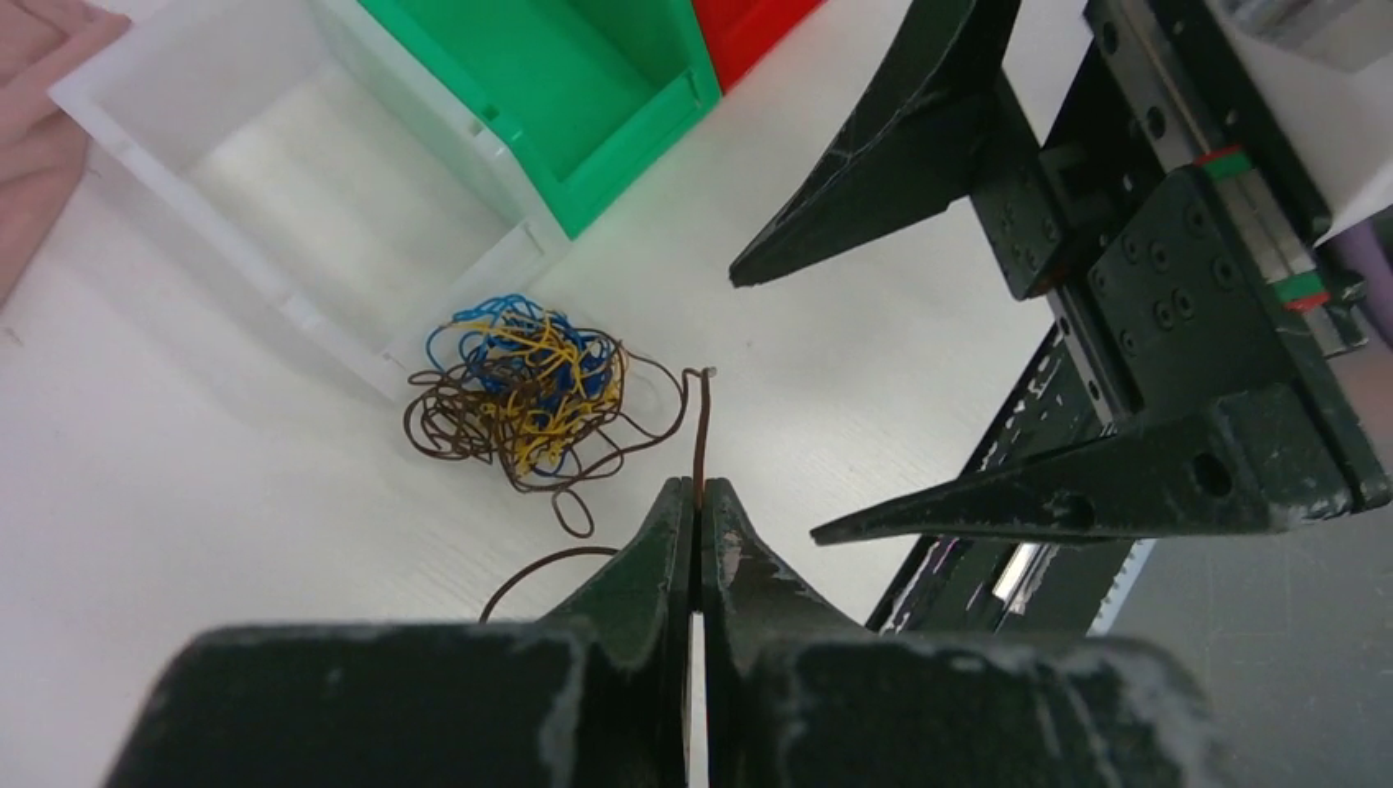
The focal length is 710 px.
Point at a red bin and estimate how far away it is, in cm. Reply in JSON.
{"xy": [741, 48], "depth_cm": 39.0}
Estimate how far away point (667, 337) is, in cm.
40.7
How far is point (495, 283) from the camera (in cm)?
35.5
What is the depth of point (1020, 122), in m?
0.175
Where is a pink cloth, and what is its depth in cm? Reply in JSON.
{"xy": [45, 168], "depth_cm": 33.6}
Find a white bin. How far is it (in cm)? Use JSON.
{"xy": [268, 110], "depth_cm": 37.5}
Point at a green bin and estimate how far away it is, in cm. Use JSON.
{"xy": [582, 74], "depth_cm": 41.3}
